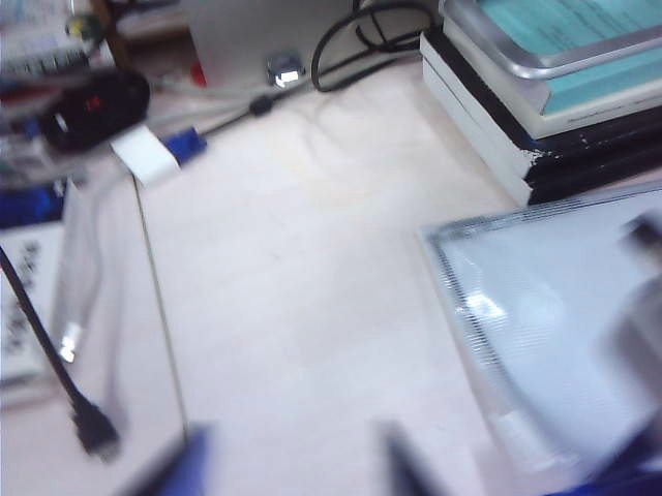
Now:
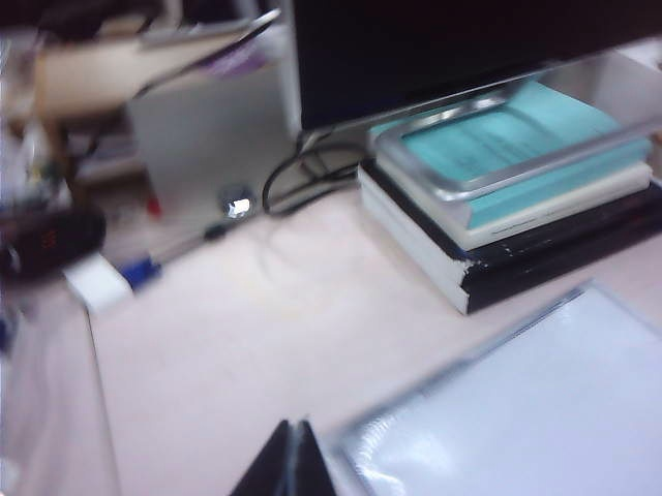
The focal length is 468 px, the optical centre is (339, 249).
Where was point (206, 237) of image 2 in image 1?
[251, 109]
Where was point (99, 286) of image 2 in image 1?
[146, 159]
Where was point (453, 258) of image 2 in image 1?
[520, 147]
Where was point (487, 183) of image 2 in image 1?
[574, 59]
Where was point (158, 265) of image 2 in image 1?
[204, 139]
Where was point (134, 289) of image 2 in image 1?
[181, 165]
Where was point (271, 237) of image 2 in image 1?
[320, 114]
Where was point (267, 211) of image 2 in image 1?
[316, 84]
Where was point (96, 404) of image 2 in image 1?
[148, 274]
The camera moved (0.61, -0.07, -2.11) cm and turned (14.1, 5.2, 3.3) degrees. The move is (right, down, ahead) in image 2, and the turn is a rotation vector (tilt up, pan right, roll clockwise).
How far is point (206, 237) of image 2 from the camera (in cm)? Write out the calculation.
Same point in image 1: (251, 109)
Lens distortion: small
Without the rotation = (251, 109) rotated by (-14.1, -5.2, -3.3) degrees = (206, 233)
Parallax in y = 233 - 237 = -4 px, too small to triangulate
Depth: about 52.8 cm
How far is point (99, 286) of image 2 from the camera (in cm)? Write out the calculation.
Same point in image 1: (146, 159)
Lens distortion: small
Without the rotation = (146, 159) rotated by (-14.1, -5.2, -3.3) degrees = (96, 287)
Parallax in x = 96 - 99 = -3 px, too small to triangulate
Depth: about 46.0 cm
